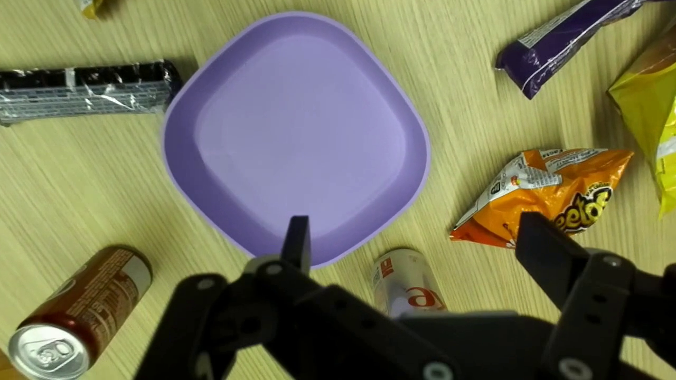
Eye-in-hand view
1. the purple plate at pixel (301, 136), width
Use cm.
18.4 centimetres
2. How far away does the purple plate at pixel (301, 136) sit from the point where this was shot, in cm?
31.9 centimetres
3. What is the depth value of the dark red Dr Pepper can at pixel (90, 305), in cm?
28.4 centimetres
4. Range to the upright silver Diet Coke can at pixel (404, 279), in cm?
31.1 centimetres
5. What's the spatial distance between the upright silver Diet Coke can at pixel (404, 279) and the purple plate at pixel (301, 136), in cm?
14.4 centimetres
